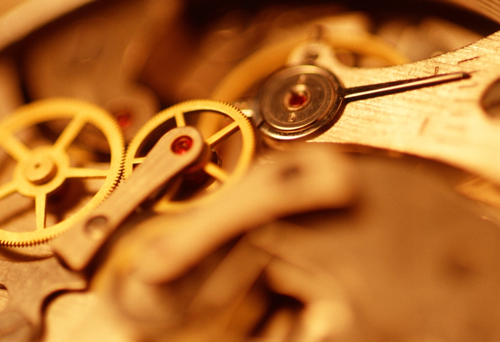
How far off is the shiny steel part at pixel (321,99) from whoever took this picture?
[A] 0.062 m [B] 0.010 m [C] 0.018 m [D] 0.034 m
D
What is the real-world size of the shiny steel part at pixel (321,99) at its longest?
0.010 m
